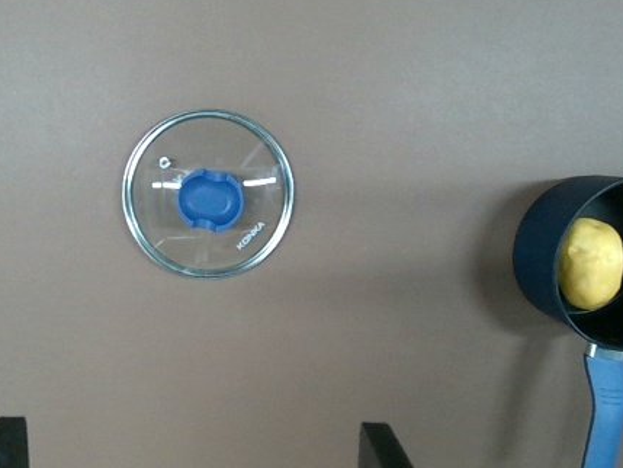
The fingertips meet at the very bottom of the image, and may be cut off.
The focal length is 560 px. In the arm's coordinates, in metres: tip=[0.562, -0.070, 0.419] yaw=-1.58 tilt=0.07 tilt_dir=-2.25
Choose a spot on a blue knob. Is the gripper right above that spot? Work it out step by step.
Blue knob: at (211, 199)
Spot straight below the gripper: (199, 249)
Error right in the image ≈ 0.013 m
Error up in the image ≈ 0.054 m
Image right, in the arm's axes = (cos(yaw), sin(yaw)) = (cos(-1.58), sin(-1.58)) = (-0.009, -1.000)
Image up, in the arm's axes = (-sin(yaw), cos(yaw)) = (1.000, -0.009)
Move = error right * image right + error up * image up = 0.013 * (-0.009, -1.000) + 0.054 * (1.000, -0.009) = (0.054, -0.013) m
Goal = tip + move = (0.562, -0.070) + (0.054, -0.013) = (0.616, -0.083) m
Length of the move = sqrt(0.054^2 + (-0.013)^2) = 0.056 m
Lined up (within 0.02 m)? 0.056 >= 0.02, so no
